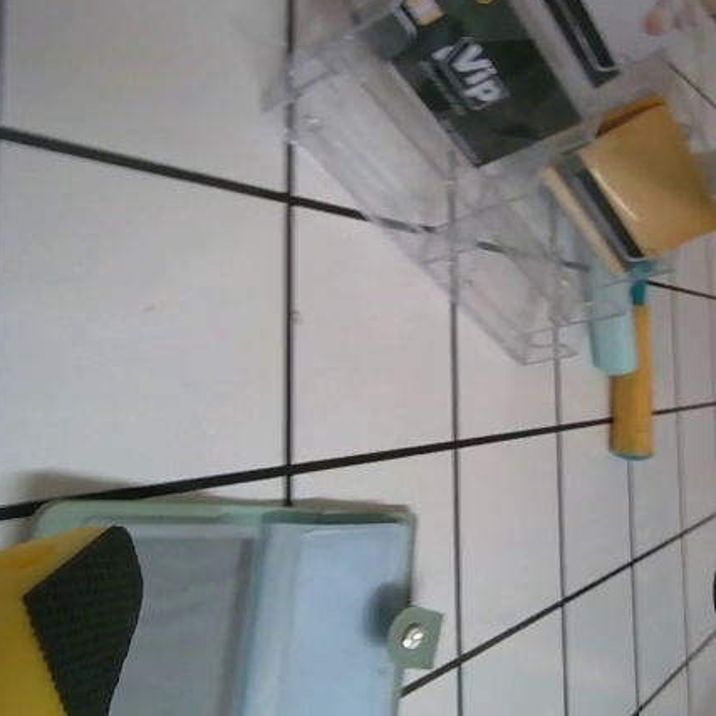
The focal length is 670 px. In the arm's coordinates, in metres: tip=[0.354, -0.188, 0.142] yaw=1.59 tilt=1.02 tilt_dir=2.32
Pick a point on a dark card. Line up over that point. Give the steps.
Dark card: at (472, 71)
Where the gripper would land: (48, 488)
Offset right in the picture: about 0.119 m
Offset up in the picture: about 0.150 m
Picture right, in the arm's axes = (cos(yaw), sin(yaw)) = (cos(1.59), sin(1.59)) = (-0.019, 1.000)
Picture up, in the arm's axes = (-sin(yaw), cos(yaw)) = (-1.000, -0.019)
Move = offset right * picture right + offset up * picture up = 0.119 * (-0.019, 1.000) + 0.150 * (-1.000, -0.019) = (-0.152, 0.116) m
Target = tip + move = (0.354, -0.188) + (-0.152, 0.116) = (0.202, -0.072) m
Distance to move = sqrt((-0.152)^2 + 0.116^2) = 0.191 m
Lined up already (within 0.02 m)? 0.191 >= 0.02, so no
